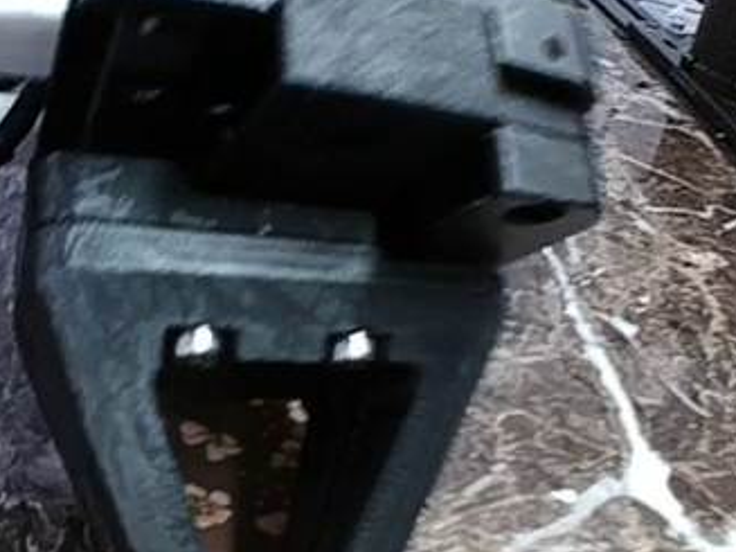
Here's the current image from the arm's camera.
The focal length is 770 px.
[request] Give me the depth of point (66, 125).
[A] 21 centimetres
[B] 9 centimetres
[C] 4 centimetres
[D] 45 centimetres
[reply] [B]
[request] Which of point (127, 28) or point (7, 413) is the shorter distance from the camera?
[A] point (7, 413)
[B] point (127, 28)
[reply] [B]
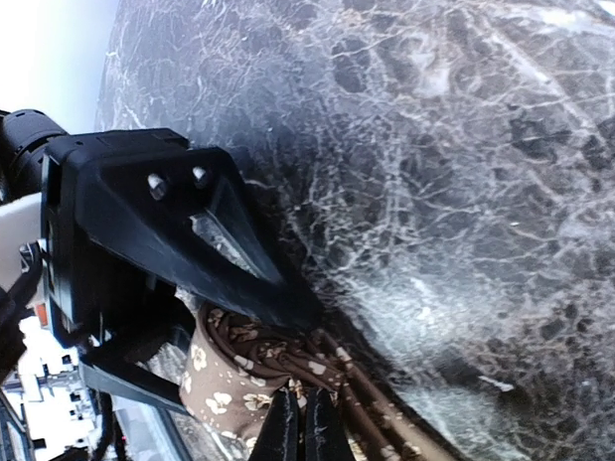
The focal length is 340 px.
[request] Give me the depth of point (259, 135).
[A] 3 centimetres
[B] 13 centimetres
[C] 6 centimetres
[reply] [B]
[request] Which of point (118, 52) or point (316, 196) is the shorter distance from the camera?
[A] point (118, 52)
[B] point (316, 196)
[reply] [B]
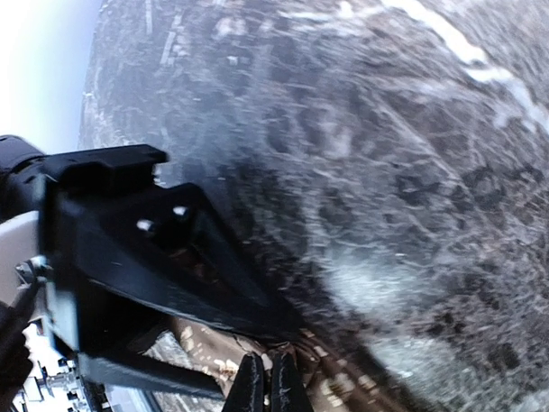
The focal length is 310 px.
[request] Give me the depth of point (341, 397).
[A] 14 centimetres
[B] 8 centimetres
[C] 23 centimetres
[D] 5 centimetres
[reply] [B]
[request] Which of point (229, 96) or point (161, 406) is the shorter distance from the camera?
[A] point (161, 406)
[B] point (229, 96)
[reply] [B]
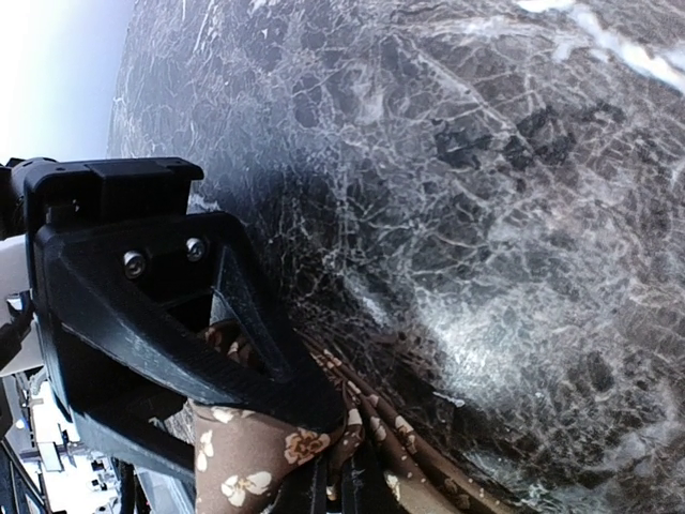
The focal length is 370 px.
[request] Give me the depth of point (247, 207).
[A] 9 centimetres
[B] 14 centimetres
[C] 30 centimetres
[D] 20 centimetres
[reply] [B]
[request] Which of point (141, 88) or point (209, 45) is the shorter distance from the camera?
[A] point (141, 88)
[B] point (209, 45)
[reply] [B]
